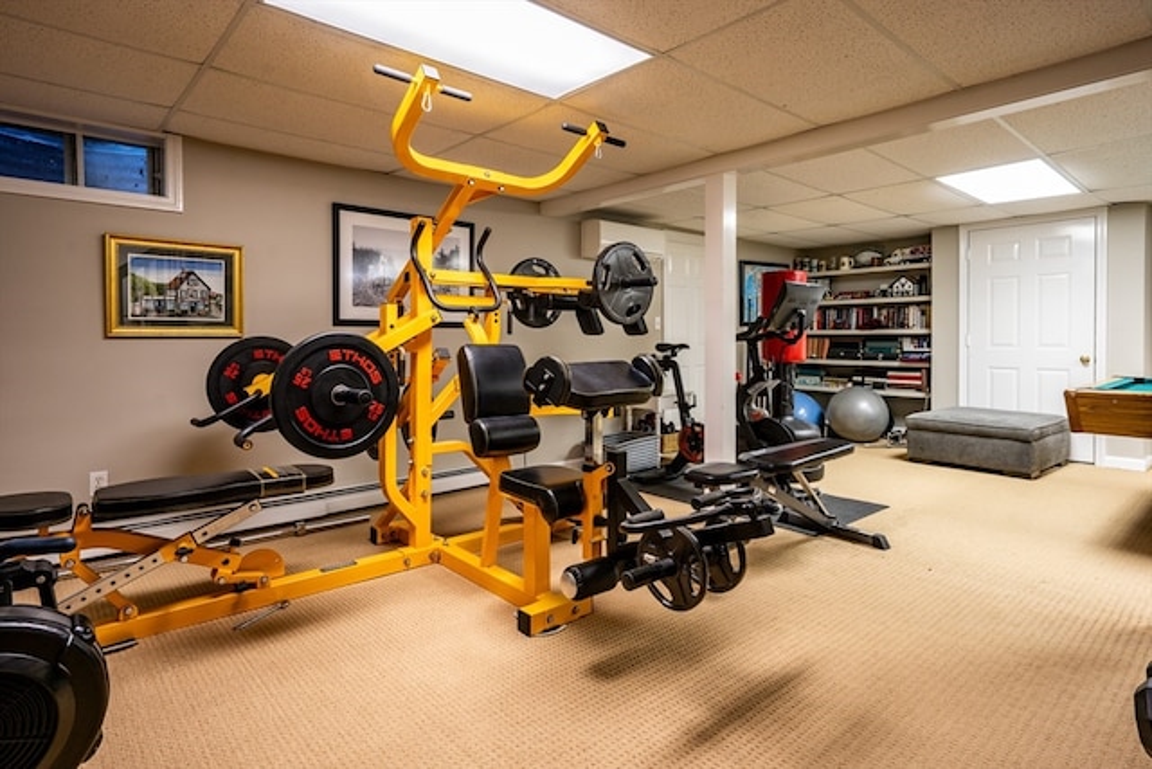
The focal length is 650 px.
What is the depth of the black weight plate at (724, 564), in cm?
199.8
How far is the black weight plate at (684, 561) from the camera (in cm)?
193.7
